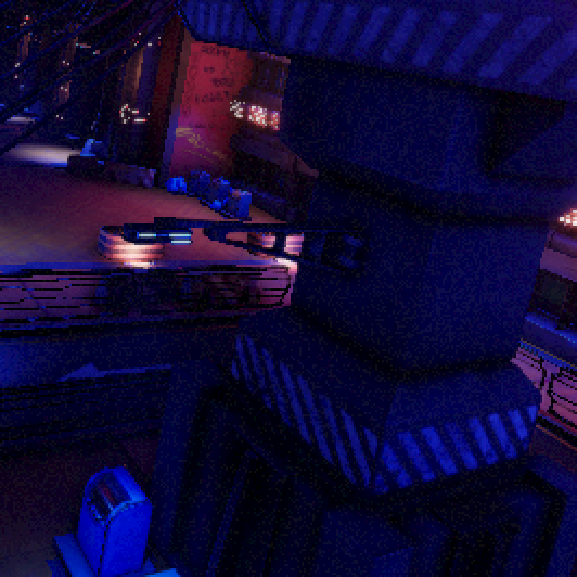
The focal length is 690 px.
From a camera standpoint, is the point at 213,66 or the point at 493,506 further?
the point at 213,66

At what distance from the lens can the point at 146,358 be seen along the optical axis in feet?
55.2

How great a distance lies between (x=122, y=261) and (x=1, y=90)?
125 feet

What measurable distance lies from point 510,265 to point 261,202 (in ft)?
81.4

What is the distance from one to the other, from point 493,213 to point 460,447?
9.43ft

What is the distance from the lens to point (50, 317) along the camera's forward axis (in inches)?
666

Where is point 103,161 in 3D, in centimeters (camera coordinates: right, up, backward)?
(-985, 675, -3517)

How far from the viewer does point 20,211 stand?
24.5 m

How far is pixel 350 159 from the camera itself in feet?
27.2

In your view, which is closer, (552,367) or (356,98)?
(356,98)

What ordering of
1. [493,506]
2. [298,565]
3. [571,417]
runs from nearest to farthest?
[298,565], [493,506], [571,417]

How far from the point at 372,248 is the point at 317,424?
7.24 ft

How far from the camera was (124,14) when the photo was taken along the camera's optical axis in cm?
3373

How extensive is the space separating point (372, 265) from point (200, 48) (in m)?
25.8

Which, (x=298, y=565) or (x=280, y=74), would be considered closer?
(x=298, y=565)

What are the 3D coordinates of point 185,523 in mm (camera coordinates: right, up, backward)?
(-1580, -3212, -10742)

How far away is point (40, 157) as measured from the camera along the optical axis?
33.9m

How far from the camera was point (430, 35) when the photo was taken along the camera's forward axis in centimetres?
665

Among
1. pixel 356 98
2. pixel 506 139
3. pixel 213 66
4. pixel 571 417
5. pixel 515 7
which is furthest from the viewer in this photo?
pixel 213 66

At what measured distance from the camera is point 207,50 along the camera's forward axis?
31.7 meters

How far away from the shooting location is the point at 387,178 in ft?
26.3

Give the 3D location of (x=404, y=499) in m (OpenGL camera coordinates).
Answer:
(1.19, -2.24, -8.90)

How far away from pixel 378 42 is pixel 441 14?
3.51ft
